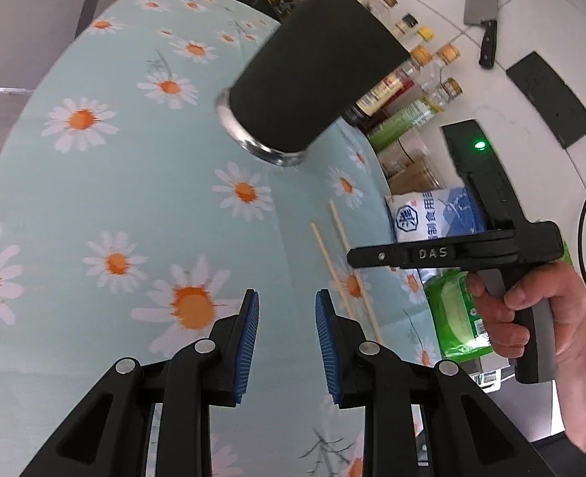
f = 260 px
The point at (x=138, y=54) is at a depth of 19.3 cm.
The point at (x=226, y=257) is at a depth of 17.6 cm.
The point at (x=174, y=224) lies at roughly 16.0 cm from the camera.
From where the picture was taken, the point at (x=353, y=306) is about 23.6 cm away.
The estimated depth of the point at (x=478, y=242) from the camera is 13.4 cm.
